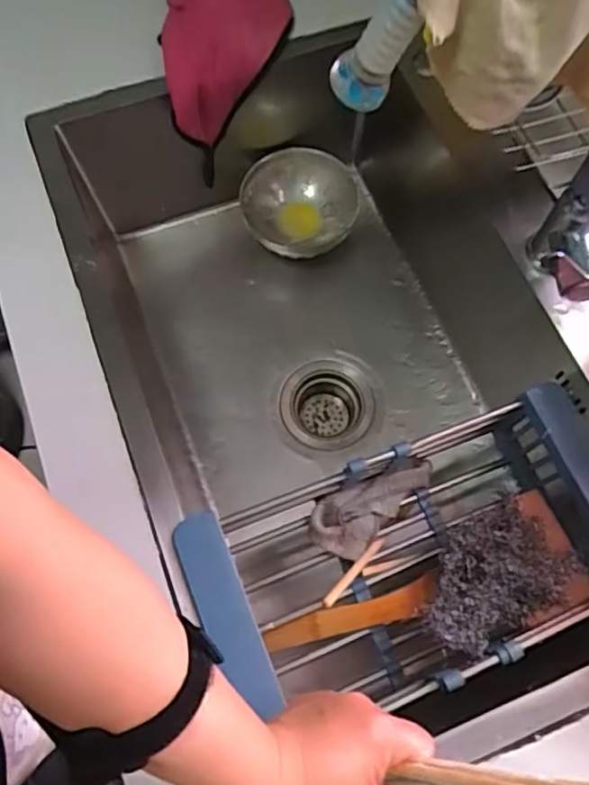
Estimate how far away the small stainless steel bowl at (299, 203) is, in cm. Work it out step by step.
Edges: (238, 201), (360, 201)
Real size ≈ 14.8 cm
Size in the image = 360 - 238 = 122 px
Focal length ≈ 620 px
Depth = focal length × real size / size in the image = 620 × 14.8 / 122 = 75.2 cm
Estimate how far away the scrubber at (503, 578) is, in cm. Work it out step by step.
Edges: (435, 640), (572, 549)
Real size ≈ 13.7 cm
Size in the image = √((572 - 435)² + (640 - 549)²) = 164 px
Depth = focal length × real size / size in the image = 620 × 13.7 / 164 = 51.8 cm
